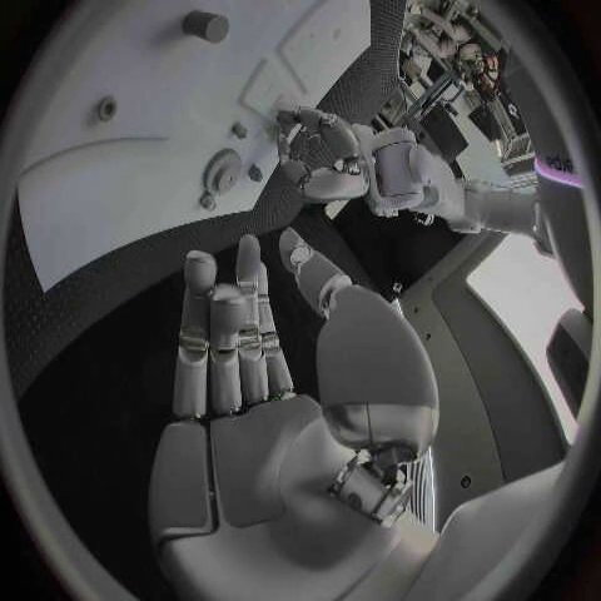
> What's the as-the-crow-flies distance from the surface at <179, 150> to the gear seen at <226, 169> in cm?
6.9cm
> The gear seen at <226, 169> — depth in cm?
18.6cm
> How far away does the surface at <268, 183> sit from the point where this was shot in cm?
34.6cm
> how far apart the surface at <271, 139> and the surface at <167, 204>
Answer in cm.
18.4cm
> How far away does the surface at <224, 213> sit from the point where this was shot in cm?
29.2cm
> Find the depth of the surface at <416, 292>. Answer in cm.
202.2cm
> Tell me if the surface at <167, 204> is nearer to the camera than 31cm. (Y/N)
Y
